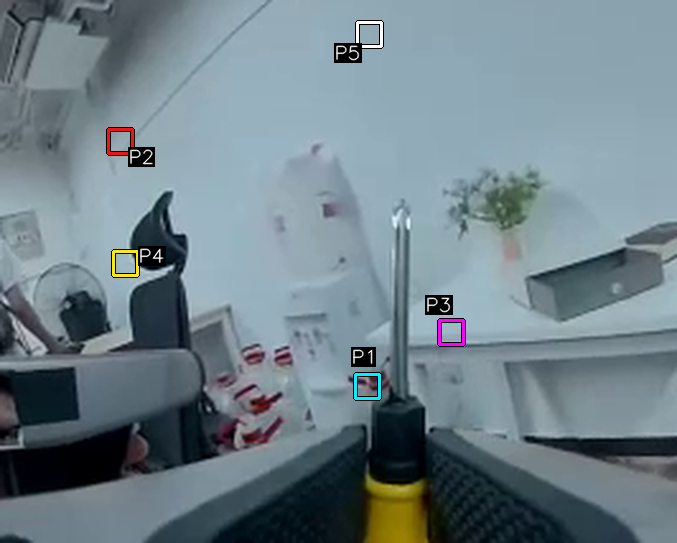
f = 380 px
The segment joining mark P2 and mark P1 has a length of 10.5 ft.
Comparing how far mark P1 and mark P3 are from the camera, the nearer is mark P3.
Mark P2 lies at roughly 10.6 ft from the camera.
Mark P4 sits 12.4 ft from the camera.
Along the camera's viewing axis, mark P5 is 4.5 ft out.
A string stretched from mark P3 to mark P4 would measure 12.7 ft.
